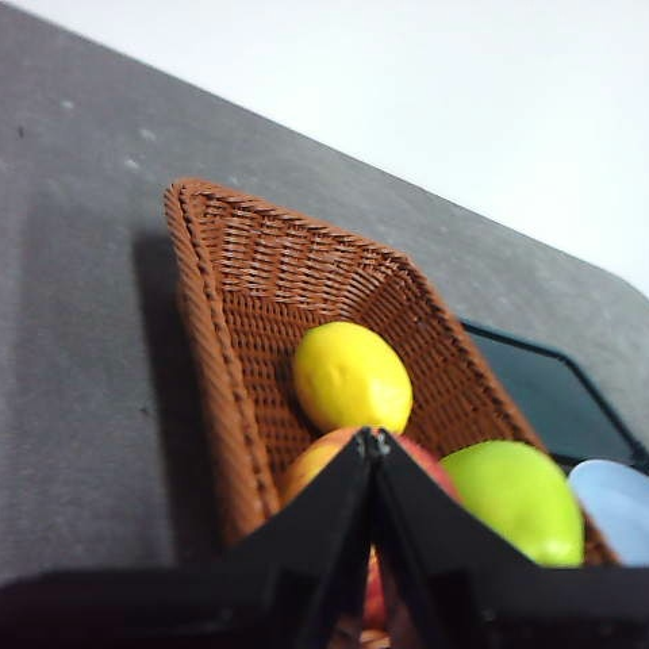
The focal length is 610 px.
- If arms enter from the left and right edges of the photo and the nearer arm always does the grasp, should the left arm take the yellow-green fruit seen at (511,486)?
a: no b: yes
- a
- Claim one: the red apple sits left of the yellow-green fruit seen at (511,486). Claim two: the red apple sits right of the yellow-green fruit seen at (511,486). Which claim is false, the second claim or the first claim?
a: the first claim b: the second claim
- b
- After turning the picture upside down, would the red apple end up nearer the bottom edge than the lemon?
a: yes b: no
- b
